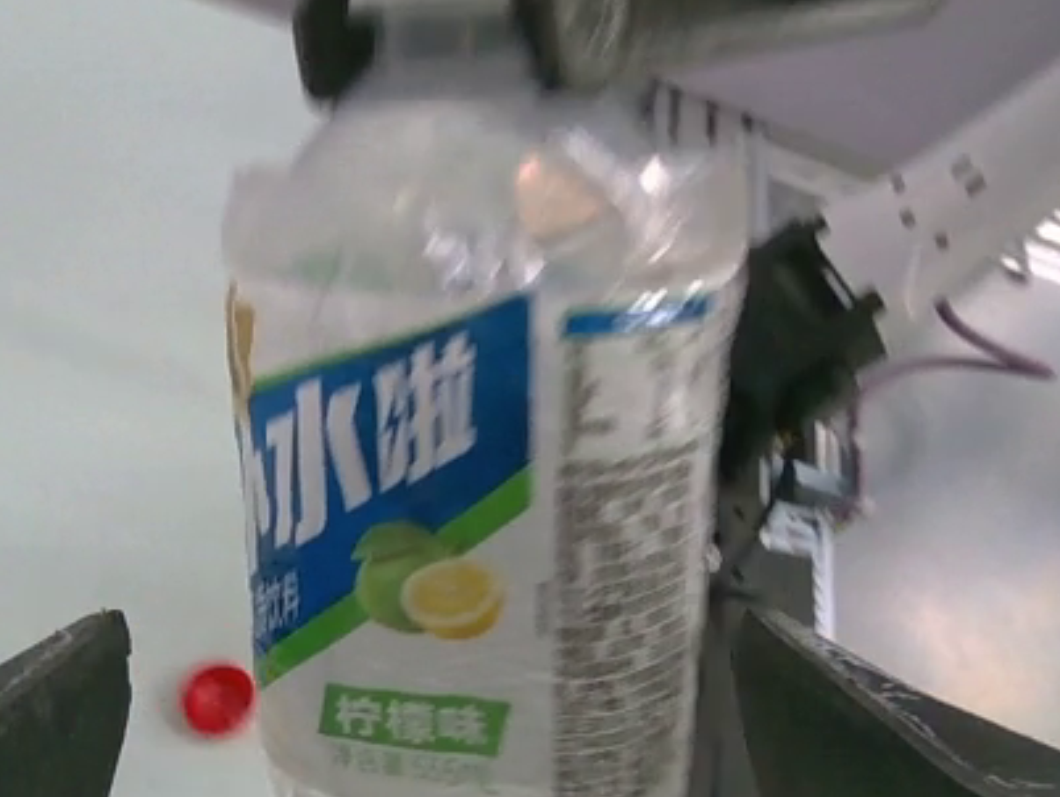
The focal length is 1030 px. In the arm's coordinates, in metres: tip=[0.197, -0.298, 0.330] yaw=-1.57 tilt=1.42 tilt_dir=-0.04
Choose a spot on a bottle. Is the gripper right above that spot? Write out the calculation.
Bottle: pixel (483, 296)
Going straight down, the gripper lands at: (431, 632)
Error right in the image ≈ -0.007 m (as if seen from straight overhead; perspective puts the point's pixel right of the landing spot)
Error up in the image ≈ 0.016 m
Image right, in the arm's axes = (cos(yaw), sin(yaw)) = (cos(-1.57), sin(-1.57)) = (0.001, -1.000)
Image up, in the arm's axes = (-sin(yaw), cos(yaw)) = (1.000, 0.001)
Move = error right · image right + error up · image up = -0.007 · (0.001, -1.000) + 0.016 · (1.000, 0.001) = (0.016, 0.007) m
New position = tip + move = (0.197, -0.298) + (0.016, 0.007) = (0.213, -0.291) m
Distance to move = √(0.016² + 0.007²) = 0.017 m
Lined up (within 0.02 m)? 0.017 < 0.02, so yes
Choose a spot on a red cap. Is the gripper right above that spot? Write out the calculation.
Red cap: pixel (220, 687)
Going straight down, the gripper lands at: (431, 632)
Error right in the image ≈ -0.022 m
Error up in the image ≈ 0.107 m (as if seen from straight overhead; perspective puts the point's pixel below the landing spot)
Image right, in the arm's axes = (cos(yaw), sin(yaw)) = (cos(-1.57), sin(-1.57)) = (0.001, -1.000)
Image up, in the arm's axes = (-sin(yaw), cos(yaw)) = (1.000, 0.001)
Move = error right · image right + error up · image up = -0.022 · (0.001, -1.000) + 0.107 · (1.000, 0.001) = (0.107, 0.022) m
New position = tip + move = (0.197, -0.298) + (0.107, 0.022) = (0.304, -0.276) m
Distance to move = √(0.107² + 0.022²) = 0.109 m
Lined up (within 0.02 m)? 0.109 ≥ 0.02, so no
